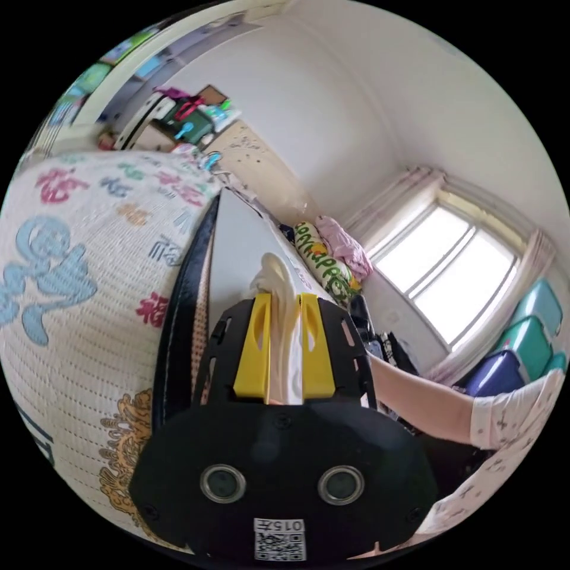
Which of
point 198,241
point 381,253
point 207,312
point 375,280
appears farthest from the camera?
point 381,253

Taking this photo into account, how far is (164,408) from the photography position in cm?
14.1

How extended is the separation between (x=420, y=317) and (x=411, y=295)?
1.827 feet

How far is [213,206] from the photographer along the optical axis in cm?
79.5

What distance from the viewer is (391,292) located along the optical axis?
7.124 feet

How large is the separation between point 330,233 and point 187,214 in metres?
2.187

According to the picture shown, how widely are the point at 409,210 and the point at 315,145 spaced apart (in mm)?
2079

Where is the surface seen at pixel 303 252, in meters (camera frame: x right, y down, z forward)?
(0.251, -0.588, 2.458)

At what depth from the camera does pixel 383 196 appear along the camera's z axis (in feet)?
9.082

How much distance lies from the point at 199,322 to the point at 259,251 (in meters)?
0.633

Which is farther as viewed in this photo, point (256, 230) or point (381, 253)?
point (381, 253)

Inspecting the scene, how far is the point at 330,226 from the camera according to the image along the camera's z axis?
2.436 m

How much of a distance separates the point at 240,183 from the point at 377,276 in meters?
2.484

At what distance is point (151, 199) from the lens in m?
0.390

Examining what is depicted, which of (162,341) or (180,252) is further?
(180,252)

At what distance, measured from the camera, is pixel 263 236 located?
1220mm

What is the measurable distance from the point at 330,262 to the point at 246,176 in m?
1.972

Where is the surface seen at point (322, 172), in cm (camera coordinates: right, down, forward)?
(70.3, -229.7, 272.0)

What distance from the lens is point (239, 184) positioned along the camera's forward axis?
204.4 cm

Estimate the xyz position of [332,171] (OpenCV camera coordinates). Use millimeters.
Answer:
(908, -2364, 2751)

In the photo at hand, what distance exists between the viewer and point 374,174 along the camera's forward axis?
9.541 feet

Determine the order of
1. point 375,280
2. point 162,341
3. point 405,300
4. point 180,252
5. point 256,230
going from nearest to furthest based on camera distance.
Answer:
point 162,341 < point 180,252 < point 256,230 < point 405,300 < point 375,280

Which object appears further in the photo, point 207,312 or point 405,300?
point 405,300
